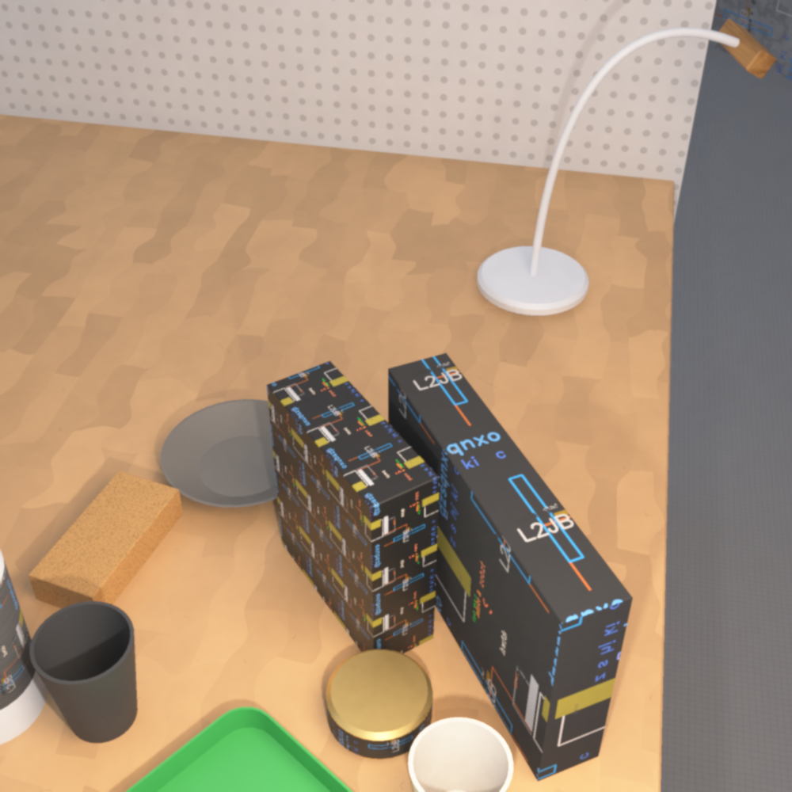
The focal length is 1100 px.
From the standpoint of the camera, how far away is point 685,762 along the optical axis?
1583mm

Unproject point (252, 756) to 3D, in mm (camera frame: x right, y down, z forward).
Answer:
(-113, 283, 862)

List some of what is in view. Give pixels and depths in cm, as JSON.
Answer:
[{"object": "box", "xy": [513, 573], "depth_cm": 78.1}, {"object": "can", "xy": [378, 703], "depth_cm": 86.2}]

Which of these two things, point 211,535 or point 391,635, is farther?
point 211,535

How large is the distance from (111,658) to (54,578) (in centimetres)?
10.9

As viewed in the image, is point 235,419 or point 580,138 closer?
point 235,419

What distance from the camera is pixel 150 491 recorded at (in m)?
1.041

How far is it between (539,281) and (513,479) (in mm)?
559

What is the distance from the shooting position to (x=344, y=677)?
2.888 feet

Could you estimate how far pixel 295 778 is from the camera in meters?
0.847

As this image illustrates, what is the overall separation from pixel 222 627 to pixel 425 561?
0.673 ft

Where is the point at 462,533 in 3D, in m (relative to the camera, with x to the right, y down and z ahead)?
(0.052, 0.107, 0.860)

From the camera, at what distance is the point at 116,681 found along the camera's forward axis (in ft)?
2.708

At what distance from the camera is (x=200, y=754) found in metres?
0.861

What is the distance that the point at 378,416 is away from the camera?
2.884 ft

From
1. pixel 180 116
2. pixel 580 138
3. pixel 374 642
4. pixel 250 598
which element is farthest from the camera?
pixel 180 116

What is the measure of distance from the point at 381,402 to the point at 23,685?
484 mm

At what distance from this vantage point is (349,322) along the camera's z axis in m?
1.305
